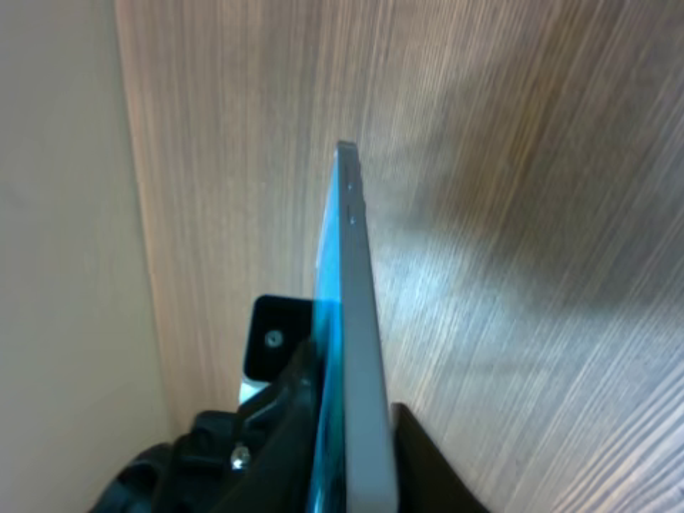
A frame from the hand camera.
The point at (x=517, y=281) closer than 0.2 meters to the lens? No
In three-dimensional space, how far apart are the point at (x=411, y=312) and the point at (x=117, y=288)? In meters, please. 0.392 meters
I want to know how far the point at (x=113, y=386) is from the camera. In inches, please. 25.3 inches
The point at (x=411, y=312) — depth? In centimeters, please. 36.2 centimeters
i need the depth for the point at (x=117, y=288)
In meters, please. 0.573 meters
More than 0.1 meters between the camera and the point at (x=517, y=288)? Yes
